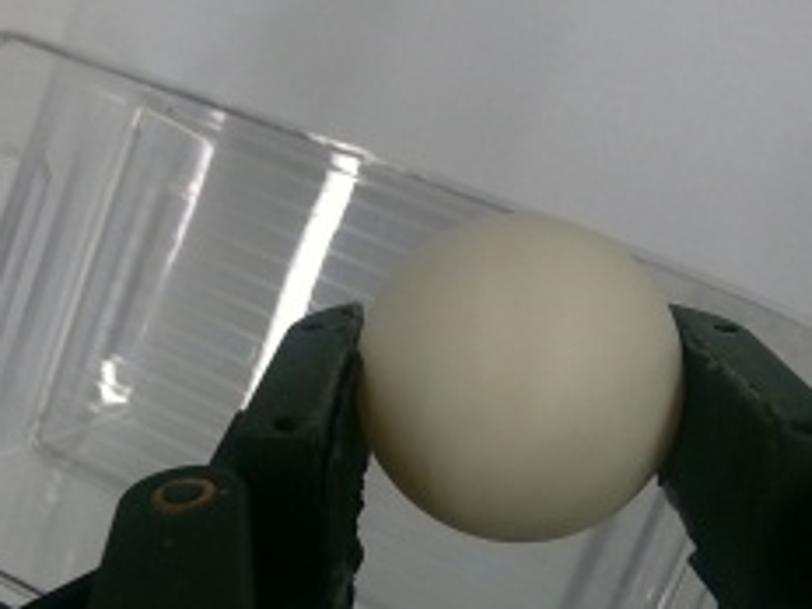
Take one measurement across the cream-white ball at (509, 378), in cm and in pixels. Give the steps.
Physical size ≈ 3.4 cm
Endpoints: (365, 378), (680, 378)
Apparent size = 680 - 365 = 315 px
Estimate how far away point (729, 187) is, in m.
0.261
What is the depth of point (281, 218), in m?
0.292
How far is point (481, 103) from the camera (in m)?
0.276
